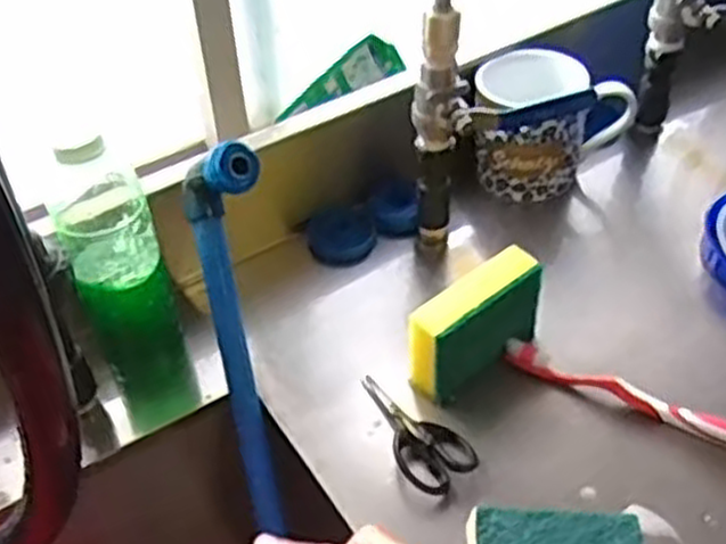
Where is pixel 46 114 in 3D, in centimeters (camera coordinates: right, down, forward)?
(-25.9, -12.9, 72.2)

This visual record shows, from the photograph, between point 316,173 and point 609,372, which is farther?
point 316,173

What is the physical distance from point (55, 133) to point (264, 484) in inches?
13.30

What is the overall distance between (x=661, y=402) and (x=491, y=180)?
24.6cm

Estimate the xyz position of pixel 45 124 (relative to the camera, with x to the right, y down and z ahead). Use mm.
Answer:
(-260, -121, 722)

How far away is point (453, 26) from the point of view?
59.5 centimetres

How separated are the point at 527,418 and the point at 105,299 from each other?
29.7 centimetres

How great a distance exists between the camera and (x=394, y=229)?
740 mm

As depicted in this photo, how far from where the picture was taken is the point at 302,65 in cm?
77.4

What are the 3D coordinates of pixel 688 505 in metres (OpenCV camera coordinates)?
(0.204, 0.147, 0.561)

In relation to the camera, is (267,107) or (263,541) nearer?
(263,541)

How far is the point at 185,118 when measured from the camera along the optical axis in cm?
76.8

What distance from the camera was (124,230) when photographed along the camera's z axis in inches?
21.28

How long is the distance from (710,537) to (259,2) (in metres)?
0.517

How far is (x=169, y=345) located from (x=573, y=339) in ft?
0.968

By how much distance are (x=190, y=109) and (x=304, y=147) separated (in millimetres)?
109

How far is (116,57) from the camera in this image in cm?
73.2

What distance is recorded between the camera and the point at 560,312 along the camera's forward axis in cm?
67.5

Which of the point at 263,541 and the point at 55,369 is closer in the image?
the point at 55,369

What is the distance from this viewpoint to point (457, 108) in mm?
628

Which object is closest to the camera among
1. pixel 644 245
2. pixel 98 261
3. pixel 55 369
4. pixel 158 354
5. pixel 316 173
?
pixel 55 369

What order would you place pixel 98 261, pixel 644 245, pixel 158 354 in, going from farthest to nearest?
pixel 644 245 → pixel 158 354 → pixel 98 261

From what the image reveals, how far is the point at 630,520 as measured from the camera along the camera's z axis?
1.723 feet
